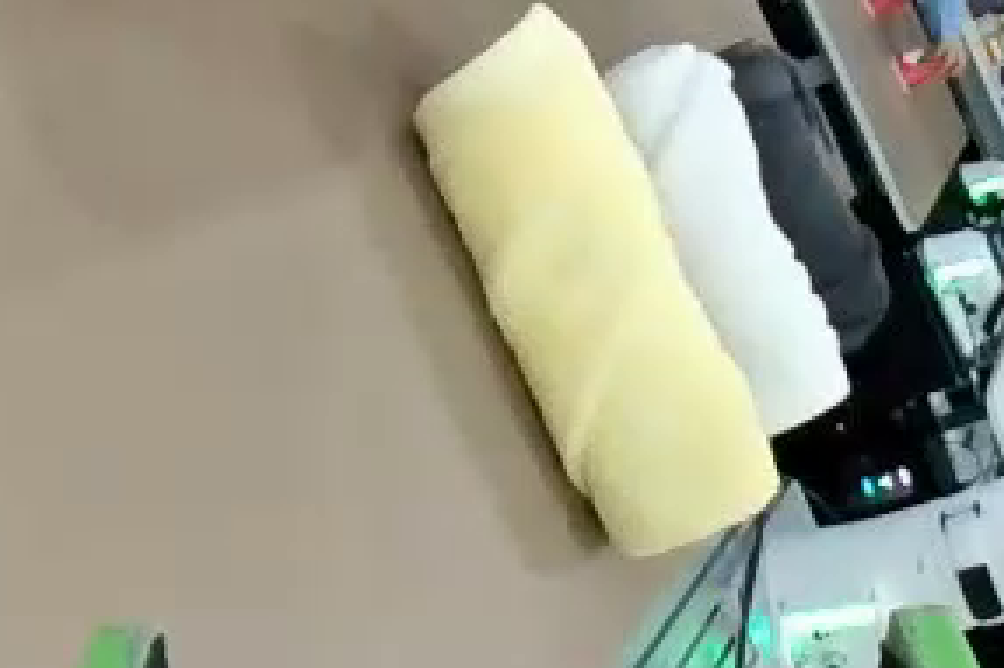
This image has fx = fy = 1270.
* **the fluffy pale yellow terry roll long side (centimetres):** 20.7
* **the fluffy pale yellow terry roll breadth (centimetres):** 7.6
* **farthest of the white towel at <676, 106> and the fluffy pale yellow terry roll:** white towel
